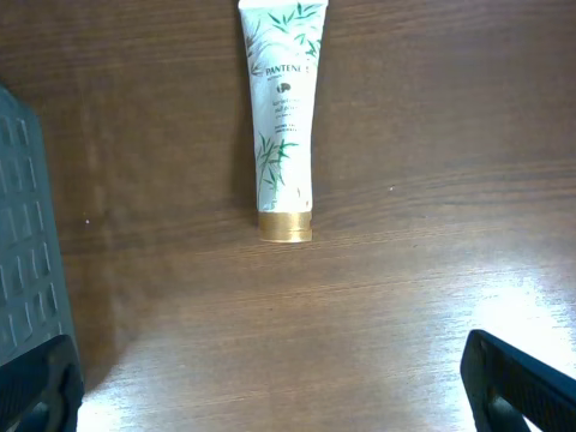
<question>What is the lateral distance, with direction, from the gripper tips to the tube?</question>
<answer>Right by 0.6 centimetres</answer>
<question>Measure how far the tube sits above or below the gripper's centerline in the wrist view.
(A) up by 7.6 centimetres
(B) down by 7.6 centimetres</question>
<answer>A</answer>
<question>Say the depth of the tube.
(A) 18.6 centimetres
(B) 33.2 centimetres
(C) 10.4 centimetres</question>
<answer>B</answer>
